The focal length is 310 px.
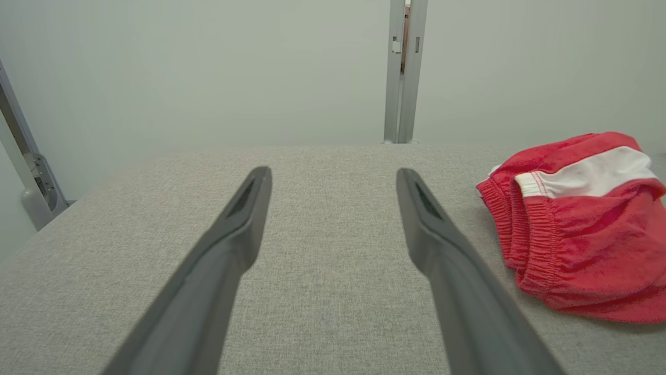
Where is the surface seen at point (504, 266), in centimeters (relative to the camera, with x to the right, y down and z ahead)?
(14.5, 6.6, 27.1)

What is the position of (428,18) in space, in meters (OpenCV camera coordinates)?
(0.218, -0.388, 0.684)

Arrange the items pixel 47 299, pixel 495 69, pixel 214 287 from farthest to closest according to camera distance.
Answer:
pixel 495 69, pixel 47 299, pixel 214 287

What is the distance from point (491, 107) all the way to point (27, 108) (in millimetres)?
1248

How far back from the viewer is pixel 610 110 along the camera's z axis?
0.811 metres

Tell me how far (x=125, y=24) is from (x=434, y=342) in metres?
0.871

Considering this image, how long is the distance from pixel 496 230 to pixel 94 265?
396 millimetres

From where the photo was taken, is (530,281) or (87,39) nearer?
(530,281)

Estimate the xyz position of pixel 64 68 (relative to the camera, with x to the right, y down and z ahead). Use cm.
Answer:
(-68.6, -30.1, 72.1)

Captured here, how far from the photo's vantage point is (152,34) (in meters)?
0.687

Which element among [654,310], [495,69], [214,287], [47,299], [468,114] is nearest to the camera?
[214,287]

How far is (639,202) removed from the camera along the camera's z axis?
0.752ft

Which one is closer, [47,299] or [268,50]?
[47,299]

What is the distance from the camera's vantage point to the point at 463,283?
7.0 centimetres

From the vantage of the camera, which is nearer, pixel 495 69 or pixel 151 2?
pixel 151 2

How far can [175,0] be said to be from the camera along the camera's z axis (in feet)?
2.135

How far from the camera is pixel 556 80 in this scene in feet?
2.515

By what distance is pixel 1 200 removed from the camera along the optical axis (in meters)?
0.597

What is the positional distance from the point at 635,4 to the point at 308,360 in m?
1.004

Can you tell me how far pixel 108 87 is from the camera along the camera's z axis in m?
0.752

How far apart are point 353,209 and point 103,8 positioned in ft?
2.530

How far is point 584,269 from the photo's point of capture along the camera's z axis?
0.228m

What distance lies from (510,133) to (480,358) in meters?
0.920
